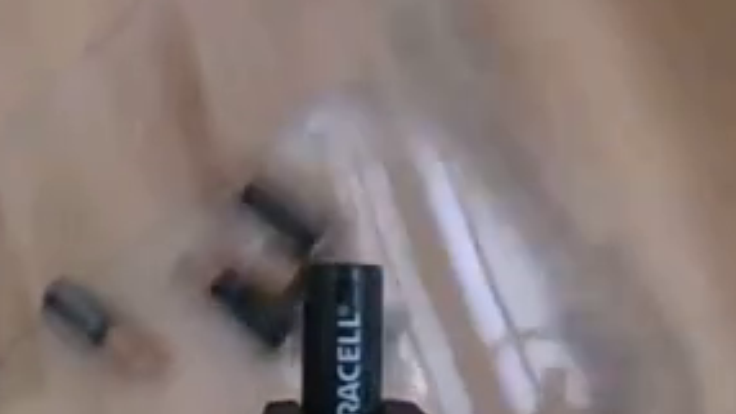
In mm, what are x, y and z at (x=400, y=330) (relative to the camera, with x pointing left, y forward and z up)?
(-10, 271, -40)

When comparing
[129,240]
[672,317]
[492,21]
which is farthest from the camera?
[129,240]

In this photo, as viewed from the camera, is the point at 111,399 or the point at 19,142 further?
the point at 19,142

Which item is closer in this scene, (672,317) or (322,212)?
(672,317)

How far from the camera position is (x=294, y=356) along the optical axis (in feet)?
0.91

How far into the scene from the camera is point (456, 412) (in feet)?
0.85

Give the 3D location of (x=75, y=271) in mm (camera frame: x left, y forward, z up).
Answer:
(113, 312, -25)

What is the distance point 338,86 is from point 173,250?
0.08 meters

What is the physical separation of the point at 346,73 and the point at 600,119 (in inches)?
3.36

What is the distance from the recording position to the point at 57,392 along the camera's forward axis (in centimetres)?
30.3

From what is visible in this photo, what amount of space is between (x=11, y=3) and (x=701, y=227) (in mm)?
281

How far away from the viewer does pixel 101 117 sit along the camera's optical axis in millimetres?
324

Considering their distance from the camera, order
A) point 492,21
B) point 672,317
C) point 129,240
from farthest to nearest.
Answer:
point 129,240 > point 492,21 > point 672,317

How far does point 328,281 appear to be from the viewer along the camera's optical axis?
102 mm

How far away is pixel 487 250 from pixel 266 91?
9.9 centimetres

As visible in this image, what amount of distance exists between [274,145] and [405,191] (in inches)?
2.03

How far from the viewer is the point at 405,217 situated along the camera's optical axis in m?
0.28

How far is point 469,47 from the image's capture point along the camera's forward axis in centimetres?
28.5

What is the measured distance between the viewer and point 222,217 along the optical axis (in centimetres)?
29.8

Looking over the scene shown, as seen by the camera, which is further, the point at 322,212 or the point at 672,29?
the point at 322,212

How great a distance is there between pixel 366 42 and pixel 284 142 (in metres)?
0.04

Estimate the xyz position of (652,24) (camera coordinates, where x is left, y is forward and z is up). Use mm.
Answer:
(-83, 269, 54)

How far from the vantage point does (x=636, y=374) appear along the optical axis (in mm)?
248
